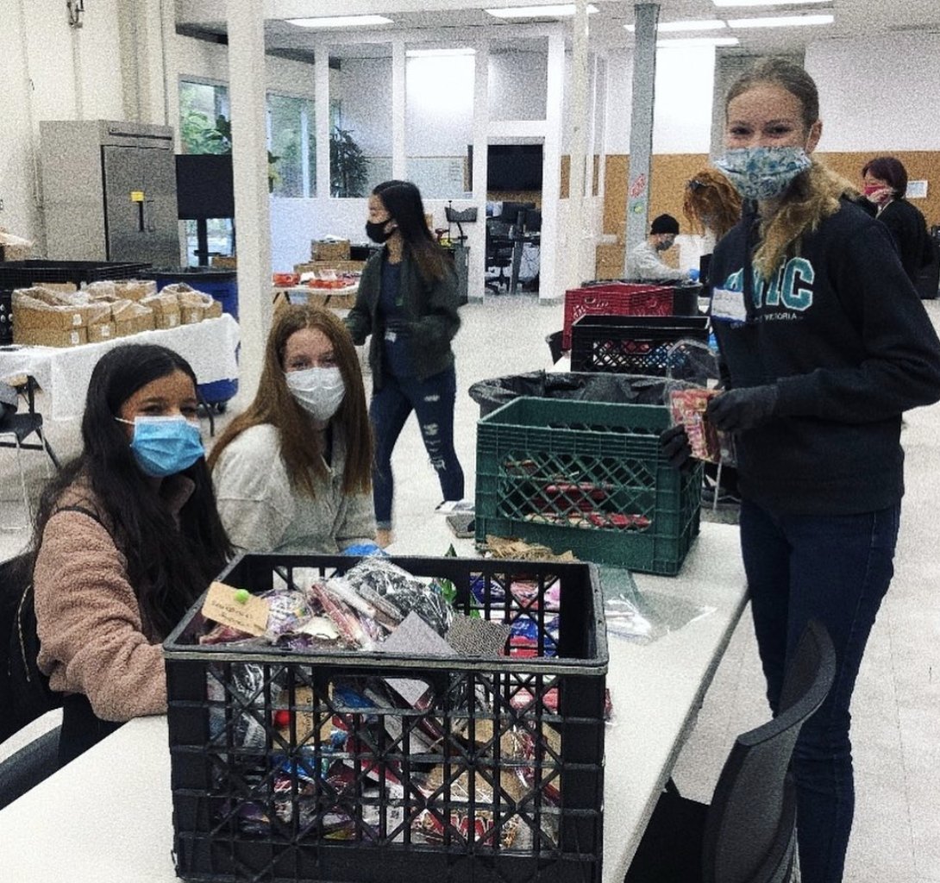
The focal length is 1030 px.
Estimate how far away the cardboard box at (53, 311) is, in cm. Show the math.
Opposite edges: (11, 301), (87, 305)
Physical span ~ 38.0 cm
Apparent span = sqrt((87 - 11)**2 + (305 - 301)**2) = 76 px
Distance = focal length * physical span / apparent span = 1030 * 38.0 / 76 = 515.0 cm
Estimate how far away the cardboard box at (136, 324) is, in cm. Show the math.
Opposite edges: (115, 328), (153, 318)
Physical span ~ 21.6 cm
Apparent span = sqrt((153 - 115)**2 + (328 - 318)**2) = 39 px
Distance = focal length * physical span / apparent span = 1030 * 21.6 / 39 = 570.5 cm
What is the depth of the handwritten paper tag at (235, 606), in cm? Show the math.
Opposite edges: (204, 599), (268, 620)
Physical span ~ 7.0 cm
Apparent span = sqrt((268 - 204)**2 + (620 - 599)**2) = 67 px
Distance = focal length * physical span / apparent span = 1030 * 7.0 / 67 = 107.6 cm
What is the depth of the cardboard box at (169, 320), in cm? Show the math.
Opposite edges: (154, 320), (181, 320)
Physical span ~ 15.0 cm
Apparent span = 181 - 154 = 27 px
Distance = focal length * physical span / apparent span = 1030 * 15.0 / 27 = 572.2 cm
